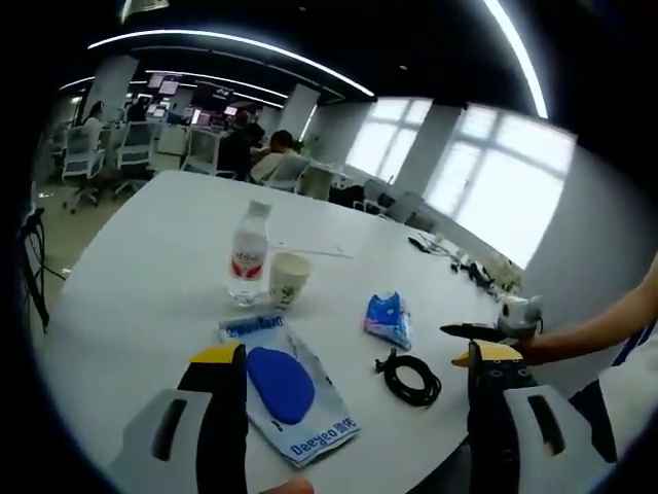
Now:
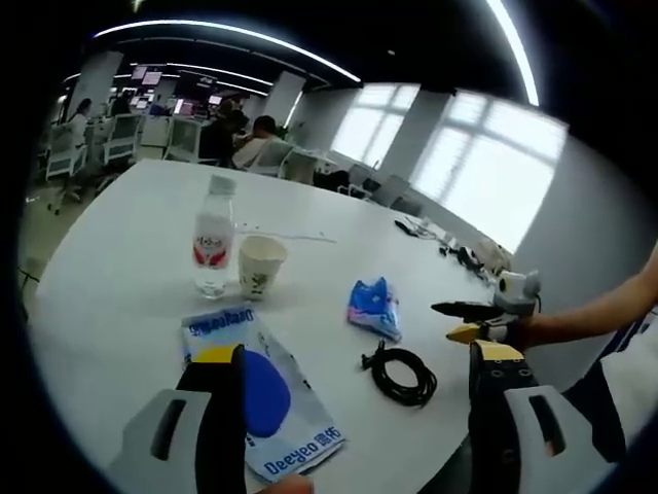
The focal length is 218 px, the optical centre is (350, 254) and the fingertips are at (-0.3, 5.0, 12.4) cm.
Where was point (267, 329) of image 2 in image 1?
[295, 334]
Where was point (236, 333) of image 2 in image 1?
[268, 336]
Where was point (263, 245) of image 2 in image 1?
[295, 262]
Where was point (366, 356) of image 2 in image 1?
[380, 361]
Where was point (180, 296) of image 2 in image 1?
[214, 303]
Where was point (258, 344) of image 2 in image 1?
[287, 345]
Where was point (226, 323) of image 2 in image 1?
[259, 327]
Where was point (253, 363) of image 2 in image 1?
[283, 362]
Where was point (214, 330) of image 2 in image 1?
[248, 333]
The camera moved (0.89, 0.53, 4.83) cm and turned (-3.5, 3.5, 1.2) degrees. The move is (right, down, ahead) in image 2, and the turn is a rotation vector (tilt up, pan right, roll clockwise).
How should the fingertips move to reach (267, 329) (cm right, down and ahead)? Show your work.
In image 1: (295, 334)
Lens distortion: too large to triangulate
Depth by eye ≈ 25.8 cm
Right of the camera ≈ -10.8 cm
Down from the camera ≈ 9.9 cm
Offset = (right, down, depth) - fingertips = (-10.8, 9.9, 25.8) - (-0.3, 5.0, 12.4) = (-10.5, 4.9, 13.4) cm
Would closing now pinch that exact spot? no
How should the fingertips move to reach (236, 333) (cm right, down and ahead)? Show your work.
In image 1: (268, 336)
Lens distortion: too large to triangulate
Depth by eye ≈ 23.1 cm
Right of the camera ≈ -14.1 cm
Down from the camera ≈ 9.9 cm
Offset = (right, down, depth) - fingertips = (-14.1, 9.9, 23.1) - (-0.3, 5.0, 12.4) = (-13.8, 4.9, 10.7) cm
Would closing now pinch that exact spot? no
